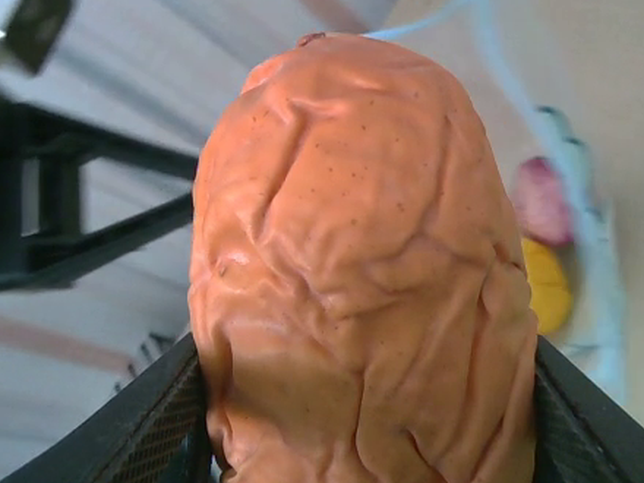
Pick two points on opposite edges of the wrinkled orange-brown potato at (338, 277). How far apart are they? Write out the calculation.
Physical size: about 5.0 cm
Opposite edges: (191, 277), (524, 277)
Size in the image = 524 - 191 = 333 px
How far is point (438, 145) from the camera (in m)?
0.081
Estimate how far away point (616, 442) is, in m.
0.065
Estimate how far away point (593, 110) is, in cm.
46.8
